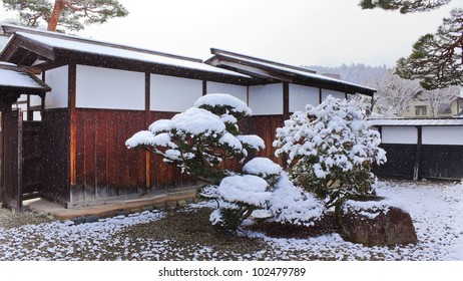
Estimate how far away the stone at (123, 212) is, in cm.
777.9
